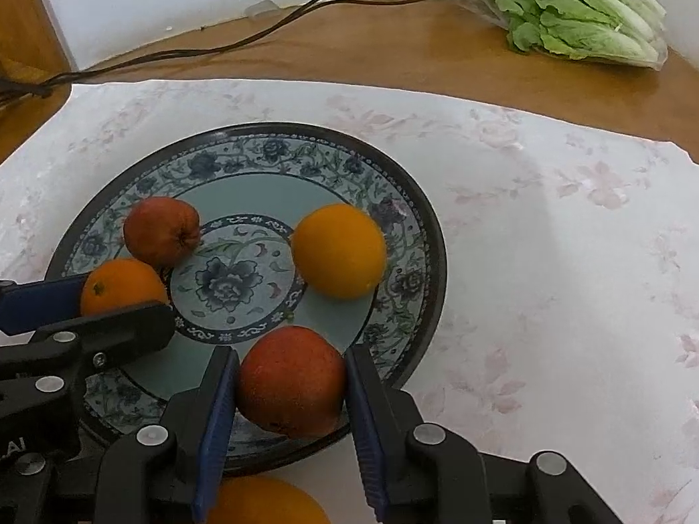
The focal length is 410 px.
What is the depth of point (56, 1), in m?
0.348
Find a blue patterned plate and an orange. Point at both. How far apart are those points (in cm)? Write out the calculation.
Blue patterned plate: at (253, 181), depth: about 21.0 cm
Orange: at (339, 247), depth: about 14.2 cm
Offset in the image plane: about 5.0 cm
Depth offset = 21.0 - 14.2 = 6.8 cm
Distance = sqrt(offset in the image plane^2 + depth offset^2) = sqrt(5.0^2 + 6.8^2) = 8.4 cm
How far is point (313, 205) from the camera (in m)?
0.193
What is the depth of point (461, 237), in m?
0.174
